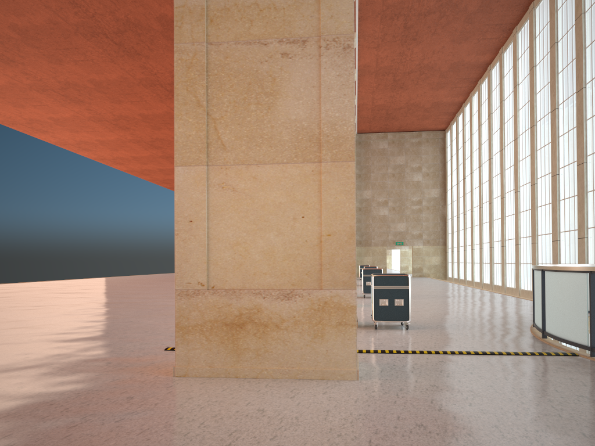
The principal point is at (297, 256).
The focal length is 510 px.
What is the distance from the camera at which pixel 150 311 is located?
20127mm

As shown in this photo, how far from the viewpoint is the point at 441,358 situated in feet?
32.9

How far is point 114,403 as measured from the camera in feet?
22.9

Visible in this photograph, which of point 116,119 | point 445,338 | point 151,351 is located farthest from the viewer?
point 116,119

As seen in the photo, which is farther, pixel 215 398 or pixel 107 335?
pixel 107 335

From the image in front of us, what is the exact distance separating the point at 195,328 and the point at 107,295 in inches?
944

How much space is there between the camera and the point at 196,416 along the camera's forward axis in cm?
635

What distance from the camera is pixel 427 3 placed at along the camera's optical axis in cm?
3082

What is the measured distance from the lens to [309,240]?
8391 millimetres

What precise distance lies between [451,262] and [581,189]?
34496 mm

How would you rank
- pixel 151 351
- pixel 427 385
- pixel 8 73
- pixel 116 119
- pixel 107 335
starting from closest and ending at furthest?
pixel 427 385 → pixel 151 351 → pixel 107 335 → pixel 8 73 → pixel 116 119

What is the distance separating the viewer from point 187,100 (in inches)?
339

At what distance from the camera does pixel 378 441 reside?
544 centimetres

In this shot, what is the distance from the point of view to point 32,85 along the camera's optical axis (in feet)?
146

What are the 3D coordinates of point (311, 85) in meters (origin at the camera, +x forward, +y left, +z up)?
(8.42, -0.23, 2.80)

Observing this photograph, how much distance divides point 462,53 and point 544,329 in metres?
31.5

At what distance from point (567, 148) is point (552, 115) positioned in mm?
2578

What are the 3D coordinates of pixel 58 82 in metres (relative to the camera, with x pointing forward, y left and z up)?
(43.85, 20.34, 14.84)

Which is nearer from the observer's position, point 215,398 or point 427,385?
point 215,398

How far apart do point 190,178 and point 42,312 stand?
14.6m

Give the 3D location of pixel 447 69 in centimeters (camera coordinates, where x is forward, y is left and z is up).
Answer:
(4137, -1208, 1508)

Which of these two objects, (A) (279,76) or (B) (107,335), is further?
(B) (107,335)

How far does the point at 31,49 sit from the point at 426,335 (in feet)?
121
